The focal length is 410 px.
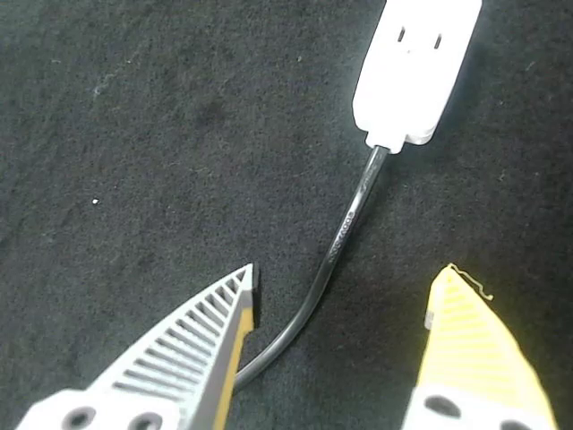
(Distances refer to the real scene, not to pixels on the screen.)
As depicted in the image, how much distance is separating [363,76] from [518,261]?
7.9cm

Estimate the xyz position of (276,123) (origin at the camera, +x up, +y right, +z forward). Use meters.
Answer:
(0.034, 0.000, 0.161)

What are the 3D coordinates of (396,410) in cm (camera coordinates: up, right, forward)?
(-6.6, 3.9, 13.4)

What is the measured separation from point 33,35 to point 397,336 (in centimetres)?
21.3

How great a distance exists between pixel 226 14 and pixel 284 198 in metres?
0.085

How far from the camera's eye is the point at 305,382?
14.2 cm

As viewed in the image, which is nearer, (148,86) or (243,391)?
(243,391)

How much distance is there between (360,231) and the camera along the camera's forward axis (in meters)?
0.147

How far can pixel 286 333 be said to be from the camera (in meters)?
0.146

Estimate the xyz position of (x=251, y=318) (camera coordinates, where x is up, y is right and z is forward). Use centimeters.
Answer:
(-3.1, -0.7, 11.5)

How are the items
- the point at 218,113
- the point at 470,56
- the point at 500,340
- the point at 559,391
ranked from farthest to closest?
1. the point at 218,113
2. the point at 470,56
3. the point at 559,391
4. the point at 500,340

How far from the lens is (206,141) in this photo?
0.549 feet

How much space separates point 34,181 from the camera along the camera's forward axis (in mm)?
184

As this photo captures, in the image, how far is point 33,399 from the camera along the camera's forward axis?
0.166 m

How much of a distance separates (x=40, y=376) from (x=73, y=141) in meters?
0.100

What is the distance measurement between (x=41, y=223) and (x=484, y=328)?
175 millimetres

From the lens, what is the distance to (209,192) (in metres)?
0.163

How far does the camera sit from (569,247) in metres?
0.130

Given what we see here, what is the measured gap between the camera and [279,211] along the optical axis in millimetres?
155

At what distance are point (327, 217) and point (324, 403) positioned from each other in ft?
0.211

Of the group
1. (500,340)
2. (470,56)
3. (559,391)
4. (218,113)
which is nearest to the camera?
(500,340)

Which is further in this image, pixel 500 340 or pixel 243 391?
pixel 243 391
